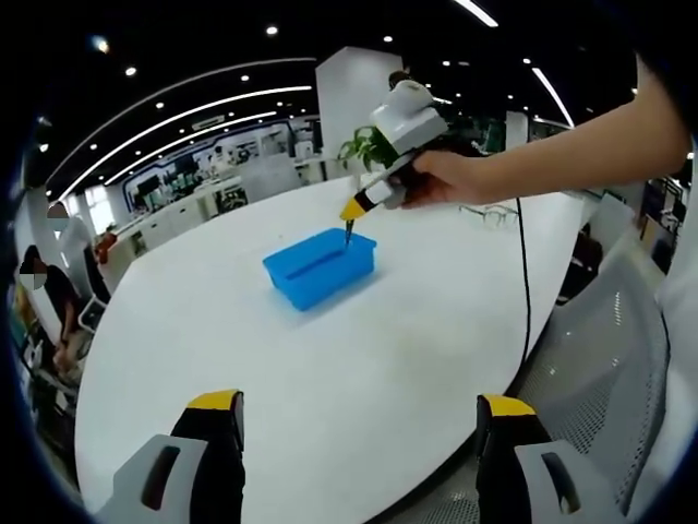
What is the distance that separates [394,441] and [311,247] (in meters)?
0.352

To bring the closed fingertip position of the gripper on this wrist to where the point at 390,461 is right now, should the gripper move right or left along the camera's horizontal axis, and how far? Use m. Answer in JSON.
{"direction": "right", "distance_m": 0.023}

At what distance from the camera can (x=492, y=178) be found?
0.186 m

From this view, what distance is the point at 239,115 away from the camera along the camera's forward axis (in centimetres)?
365.6

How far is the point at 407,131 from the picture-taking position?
0.194 meters

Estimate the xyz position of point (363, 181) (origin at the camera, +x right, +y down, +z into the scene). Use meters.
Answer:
(0.011, -0.489, 1.040)

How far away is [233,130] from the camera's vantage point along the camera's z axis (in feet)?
12.521

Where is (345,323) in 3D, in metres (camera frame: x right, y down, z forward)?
(-0.022, 0.056, 0.309)

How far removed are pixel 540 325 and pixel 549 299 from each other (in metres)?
0.078

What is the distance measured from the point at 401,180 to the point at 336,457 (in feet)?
0.968

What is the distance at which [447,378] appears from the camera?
0.226m

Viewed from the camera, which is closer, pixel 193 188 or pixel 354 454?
pixel 354 454

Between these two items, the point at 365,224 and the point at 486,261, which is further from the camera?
the point at 365,224

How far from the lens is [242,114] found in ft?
12.050

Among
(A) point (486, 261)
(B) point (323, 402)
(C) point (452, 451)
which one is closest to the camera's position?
(C) point (452, 451)

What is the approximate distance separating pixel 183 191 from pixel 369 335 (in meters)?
5.521

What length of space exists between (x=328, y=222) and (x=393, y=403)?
0.520 m

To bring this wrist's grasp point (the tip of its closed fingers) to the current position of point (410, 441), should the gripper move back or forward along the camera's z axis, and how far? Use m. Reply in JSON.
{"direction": "forward", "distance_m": 0.059}

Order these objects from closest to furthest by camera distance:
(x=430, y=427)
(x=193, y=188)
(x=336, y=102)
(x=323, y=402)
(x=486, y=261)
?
(x=430, y=427), (x=323, y=402), (x=486, y=261), (x=336, y=102), (x=193, y=188)

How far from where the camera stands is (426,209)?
25.87 inches

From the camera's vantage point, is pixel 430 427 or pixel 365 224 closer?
pixel 430 427

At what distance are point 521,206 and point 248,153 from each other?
5.521 metres

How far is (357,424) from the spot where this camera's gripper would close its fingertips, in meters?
0.113

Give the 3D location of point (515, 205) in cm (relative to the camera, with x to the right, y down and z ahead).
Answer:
(57.5, -28.8, 68.7)

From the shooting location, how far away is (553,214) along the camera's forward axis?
0.628 meters

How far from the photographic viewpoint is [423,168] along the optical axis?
0.217 m

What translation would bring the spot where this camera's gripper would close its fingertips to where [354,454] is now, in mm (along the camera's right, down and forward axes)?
(-9, 99, 54)
